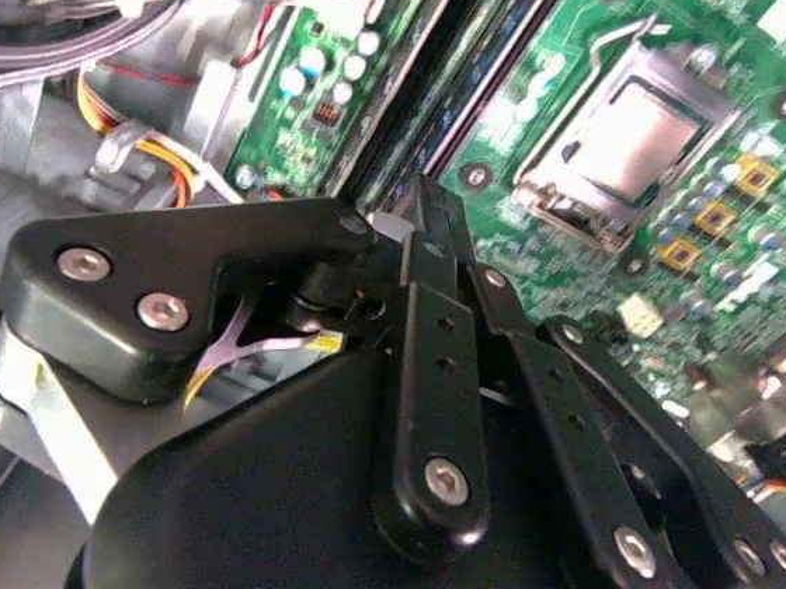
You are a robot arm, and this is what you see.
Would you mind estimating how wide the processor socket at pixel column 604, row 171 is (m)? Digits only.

0.067

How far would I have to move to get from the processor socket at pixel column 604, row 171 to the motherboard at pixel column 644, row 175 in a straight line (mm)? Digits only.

14

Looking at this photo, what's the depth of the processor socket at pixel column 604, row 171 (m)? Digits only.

0.195

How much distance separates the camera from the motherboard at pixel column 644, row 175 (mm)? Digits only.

195

